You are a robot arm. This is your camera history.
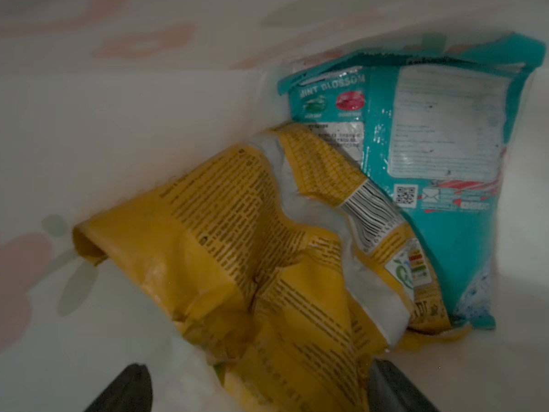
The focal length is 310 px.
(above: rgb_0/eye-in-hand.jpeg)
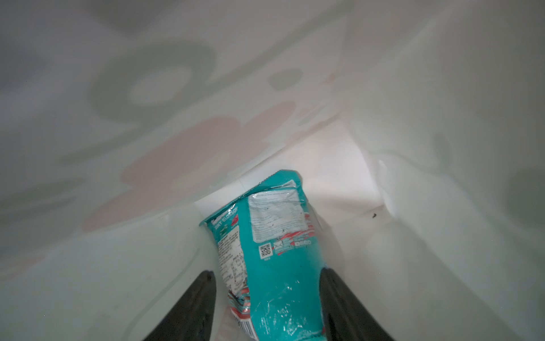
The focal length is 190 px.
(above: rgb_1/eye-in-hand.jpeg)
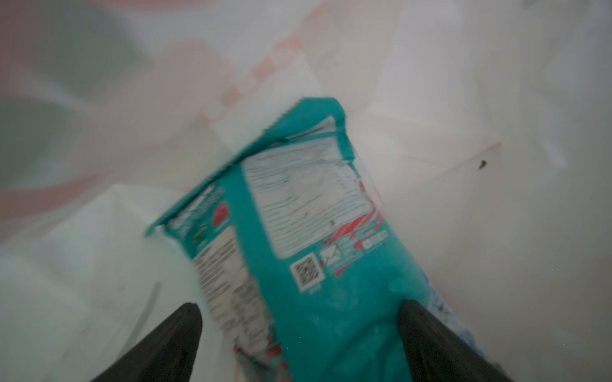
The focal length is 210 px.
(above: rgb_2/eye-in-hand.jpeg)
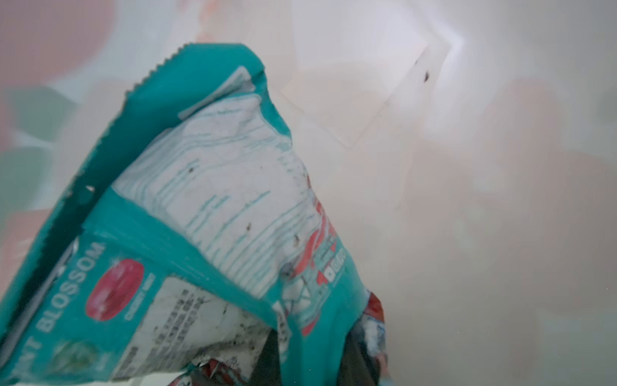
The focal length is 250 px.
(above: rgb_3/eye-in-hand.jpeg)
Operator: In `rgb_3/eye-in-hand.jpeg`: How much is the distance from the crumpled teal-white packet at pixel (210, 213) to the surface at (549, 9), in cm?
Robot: around 15.0 cm
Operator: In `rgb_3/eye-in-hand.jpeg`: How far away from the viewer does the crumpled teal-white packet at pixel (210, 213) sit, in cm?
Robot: around 6.8 cm
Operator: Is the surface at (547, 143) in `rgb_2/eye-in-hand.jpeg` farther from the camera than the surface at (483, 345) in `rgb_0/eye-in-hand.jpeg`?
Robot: no
